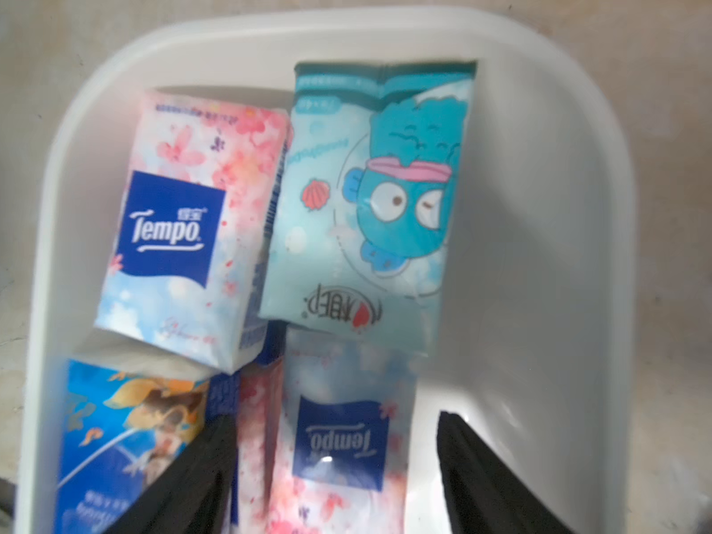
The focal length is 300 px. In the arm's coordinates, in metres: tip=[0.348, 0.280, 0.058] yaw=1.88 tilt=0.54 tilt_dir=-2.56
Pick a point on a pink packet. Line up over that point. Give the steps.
Pink packet: at (341, 443)
Going straight down, the gripper lands at: (330, 415)
Error right in the image ~ 0.003 m
Error up in the image ~ -0.009 m
Image right, in the arm's axes = (cos(yaw), sin(yaw)) = (cos(1.88), sin(1.88)) = (-0.304, 0.953)
Image up, in the arm's axes = (-sin(yaw), cos(yaw)) = (-0.953, -0.304)
Move = error right * image right + error up * image up = 0.003 * (-0.304, 0.953) + (-0.009) * (-0.953, -0.304) = (0.008, 0.006) m
Goal = tip + move = (0.348, 0.280) + (0.008, 0.006) = (0.356, 0.286) m
Distance to move = sqrt(0.008**2 + 0.006**2) = 0.010 m
Lined up already (within 0.02 m)? 0.010 < 0.02, so yes
